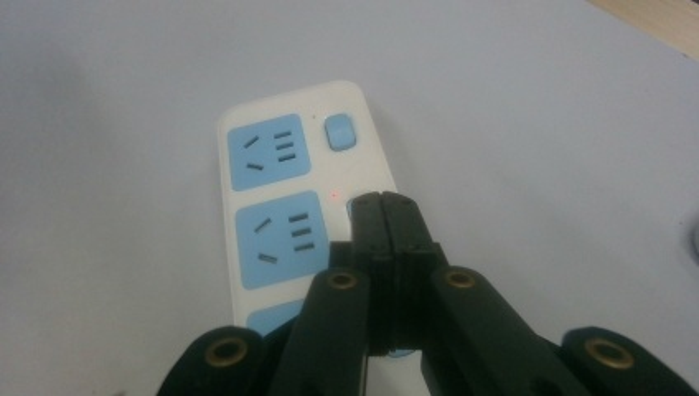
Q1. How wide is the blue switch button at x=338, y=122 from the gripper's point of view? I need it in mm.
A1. 12 mm

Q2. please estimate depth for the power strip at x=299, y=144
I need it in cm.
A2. 15.7 cm

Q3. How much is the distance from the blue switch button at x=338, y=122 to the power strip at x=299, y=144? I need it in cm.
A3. 2.0 cm

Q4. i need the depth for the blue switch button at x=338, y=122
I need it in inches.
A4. 6.3 in

